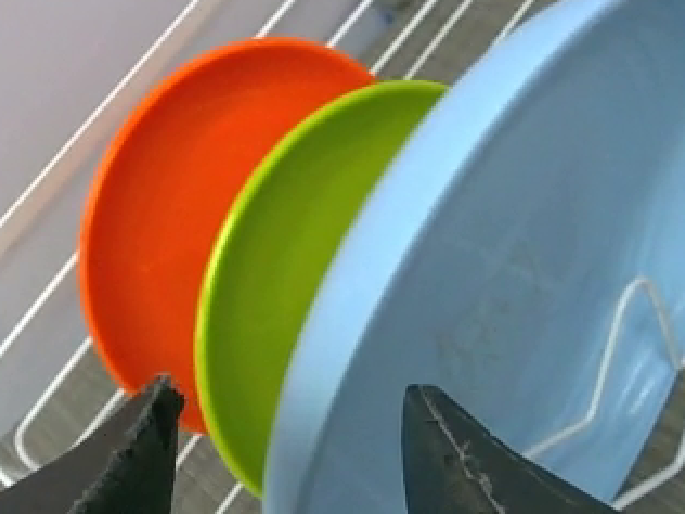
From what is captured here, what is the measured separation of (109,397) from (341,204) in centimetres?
19.3

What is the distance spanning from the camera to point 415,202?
0.147 metres

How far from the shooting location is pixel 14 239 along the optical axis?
1.211ft

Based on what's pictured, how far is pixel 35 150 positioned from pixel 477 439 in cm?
32.0

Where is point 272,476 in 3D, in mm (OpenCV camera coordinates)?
(-13, 41, 156)

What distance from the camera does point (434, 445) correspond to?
116mm

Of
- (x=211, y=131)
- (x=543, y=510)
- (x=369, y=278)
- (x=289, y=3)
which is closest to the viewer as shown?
(x=543, y=510)

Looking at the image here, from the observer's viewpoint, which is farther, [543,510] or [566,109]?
[566,109]

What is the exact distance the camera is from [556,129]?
0.612ft

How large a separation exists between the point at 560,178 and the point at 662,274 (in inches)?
3.21

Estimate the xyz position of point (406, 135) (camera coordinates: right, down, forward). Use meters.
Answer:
(0.020, -0.038, 0.274)

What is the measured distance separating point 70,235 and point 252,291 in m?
0.200

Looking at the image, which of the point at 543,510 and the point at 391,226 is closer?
the point at 543,510

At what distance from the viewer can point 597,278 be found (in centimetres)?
23.0

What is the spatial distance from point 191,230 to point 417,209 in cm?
17.5

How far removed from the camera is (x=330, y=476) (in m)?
0.153

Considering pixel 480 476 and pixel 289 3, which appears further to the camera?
pixel 289 3

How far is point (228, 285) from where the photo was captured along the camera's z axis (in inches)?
9.56

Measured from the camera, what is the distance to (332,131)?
0.839 feet

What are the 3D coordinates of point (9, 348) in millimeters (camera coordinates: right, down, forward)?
(-165, 45, 414)

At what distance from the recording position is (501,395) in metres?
0.208

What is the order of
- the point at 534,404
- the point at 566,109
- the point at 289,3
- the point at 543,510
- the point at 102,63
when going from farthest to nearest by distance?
the point at 289,3
the point at 102,63
the point at 534,404
the point at 566,109
the point at 543,510
